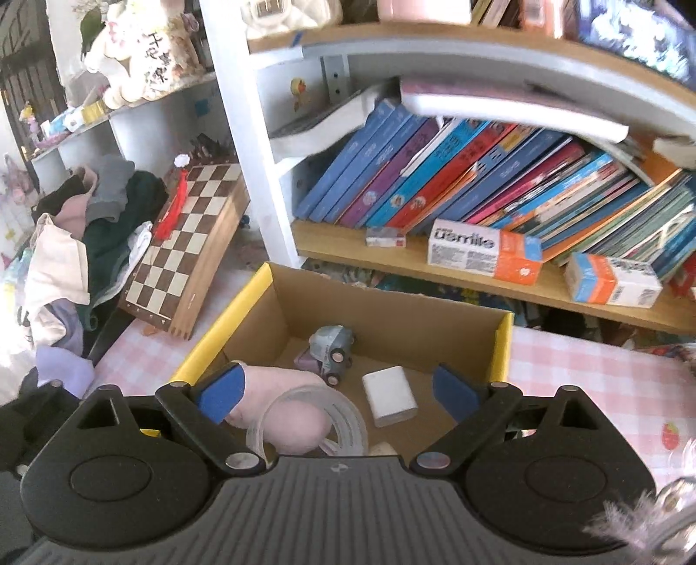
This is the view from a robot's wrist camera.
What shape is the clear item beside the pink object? It is a round ring.
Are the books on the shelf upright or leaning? Most of the books on the shelf are leaning.
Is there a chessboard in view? Yes
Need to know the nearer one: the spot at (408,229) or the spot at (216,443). The spot at (216,443)
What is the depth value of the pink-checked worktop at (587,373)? 11.6 in
